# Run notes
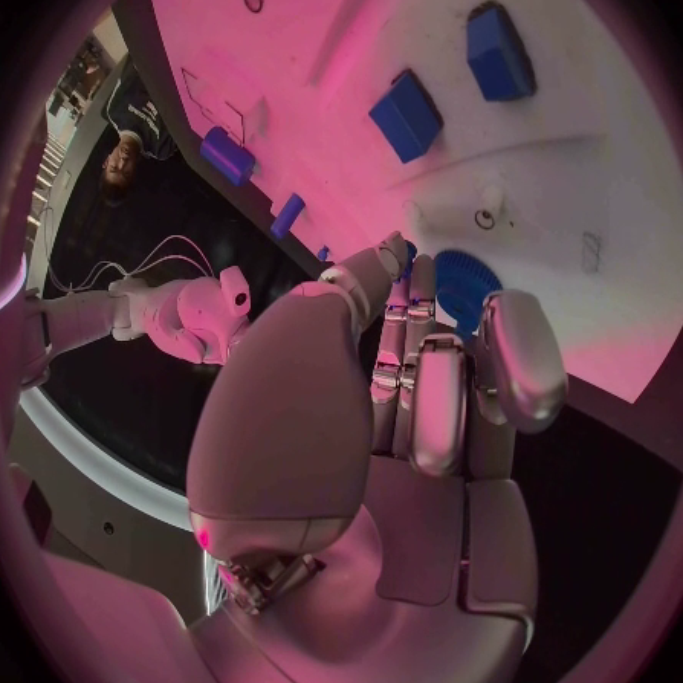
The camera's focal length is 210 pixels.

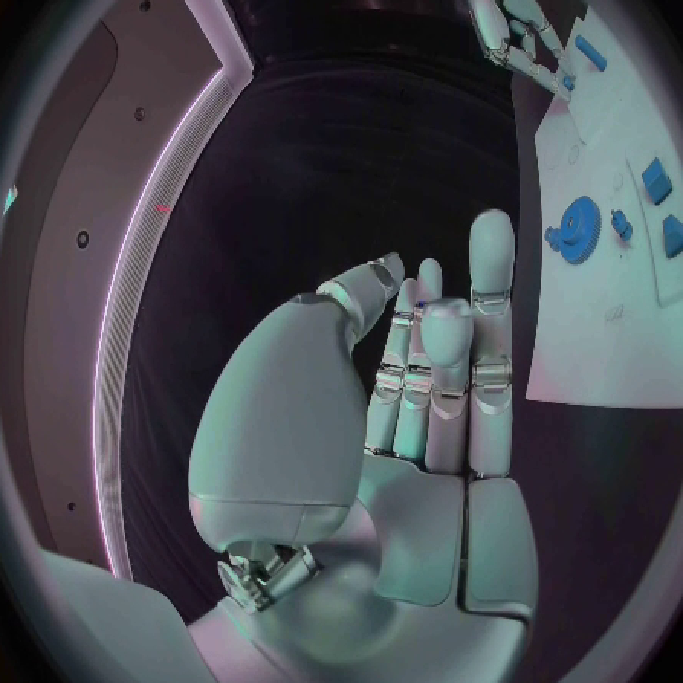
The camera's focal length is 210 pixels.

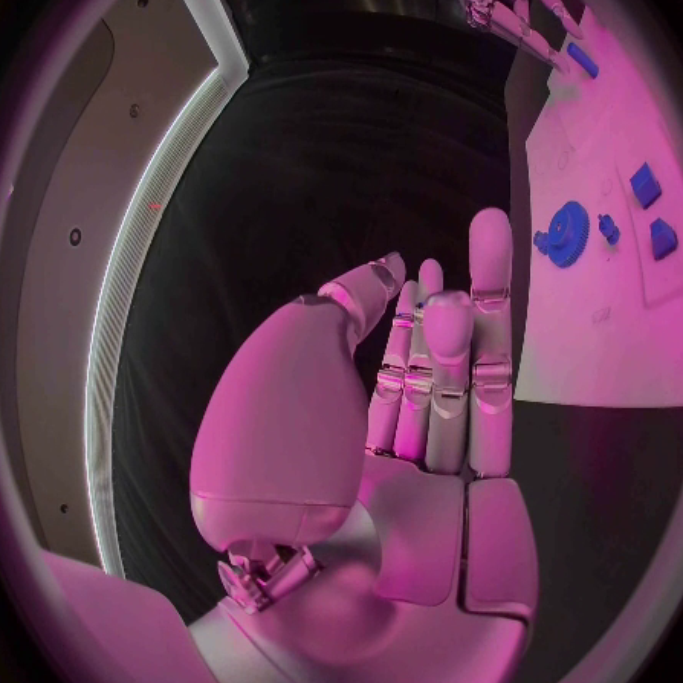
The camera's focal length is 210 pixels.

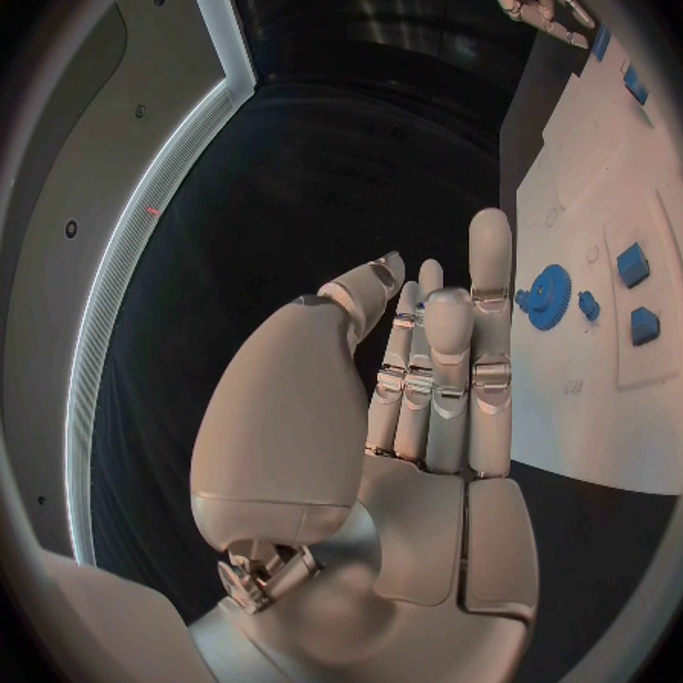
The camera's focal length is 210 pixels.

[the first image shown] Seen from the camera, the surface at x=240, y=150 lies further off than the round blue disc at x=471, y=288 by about 48mm.
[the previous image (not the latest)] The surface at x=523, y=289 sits 217mm from the camera.
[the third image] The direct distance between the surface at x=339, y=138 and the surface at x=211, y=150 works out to 753mm.
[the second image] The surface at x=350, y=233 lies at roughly 617mm from the camera.
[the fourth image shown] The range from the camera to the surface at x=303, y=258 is 669mm.
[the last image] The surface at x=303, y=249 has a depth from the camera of 674mm.
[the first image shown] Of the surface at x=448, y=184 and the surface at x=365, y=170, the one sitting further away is the surface at x=365, y=170.
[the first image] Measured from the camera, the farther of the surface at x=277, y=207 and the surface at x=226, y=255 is the surface at x=226, y=255.
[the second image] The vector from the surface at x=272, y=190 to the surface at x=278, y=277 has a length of 306mm.
